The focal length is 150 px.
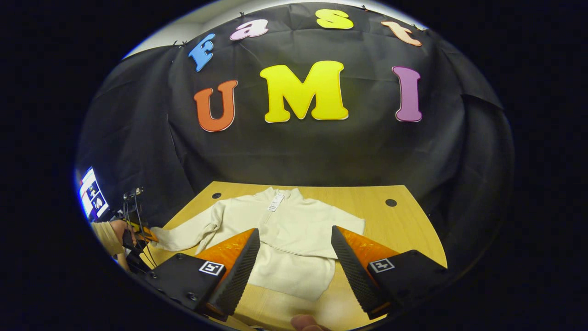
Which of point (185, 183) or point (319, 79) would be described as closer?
point (319, 79)

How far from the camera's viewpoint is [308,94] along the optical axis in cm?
56.8

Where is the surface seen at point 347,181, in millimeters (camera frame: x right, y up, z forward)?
(276, -71, 732)

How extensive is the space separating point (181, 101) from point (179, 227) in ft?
2.894

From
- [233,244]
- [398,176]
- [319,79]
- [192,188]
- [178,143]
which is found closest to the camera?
[233,244]

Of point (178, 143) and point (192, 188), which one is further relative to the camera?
point (192, 188)

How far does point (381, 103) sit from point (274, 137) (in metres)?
0.543

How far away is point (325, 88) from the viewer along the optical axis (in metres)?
0.538

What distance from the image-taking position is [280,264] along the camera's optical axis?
331mm

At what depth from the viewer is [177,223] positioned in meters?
0.485

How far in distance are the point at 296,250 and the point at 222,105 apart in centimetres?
82.5

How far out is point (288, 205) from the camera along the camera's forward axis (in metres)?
0.608

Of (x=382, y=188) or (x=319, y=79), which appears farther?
(x=382, y=188)

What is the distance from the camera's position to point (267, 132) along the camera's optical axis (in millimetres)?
696

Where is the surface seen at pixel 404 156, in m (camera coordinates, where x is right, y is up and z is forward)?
(0.549, 0.073, 0.590)

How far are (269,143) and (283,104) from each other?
231 millimetres

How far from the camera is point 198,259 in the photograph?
2.61 inches

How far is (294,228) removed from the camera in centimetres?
47.8

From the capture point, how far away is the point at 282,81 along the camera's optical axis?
0.557 m

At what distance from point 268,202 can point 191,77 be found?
101.0 centimetres

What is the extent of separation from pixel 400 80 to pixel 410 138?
32.3cm

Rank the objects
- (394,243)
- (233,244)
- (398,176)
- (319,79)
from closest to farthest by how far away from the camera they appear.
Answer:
(233,244) < (394,243) < (319,79) < (398,176)

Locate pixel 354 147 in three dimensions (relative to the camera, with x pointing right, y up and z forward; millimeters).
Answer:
(280, 113, 640)
